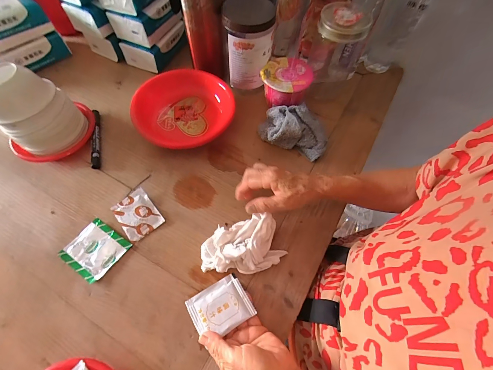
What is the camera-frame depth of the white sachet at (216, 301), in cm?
33.5
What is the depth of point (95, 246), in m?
0.373
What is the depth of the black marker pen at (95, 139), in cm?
46.7
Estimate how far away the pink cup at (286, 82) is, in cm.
50.1
